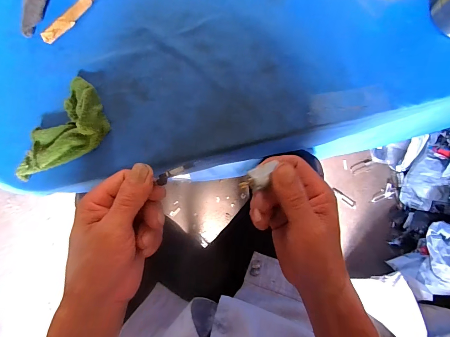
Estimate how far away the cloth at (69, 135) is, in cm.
36.1
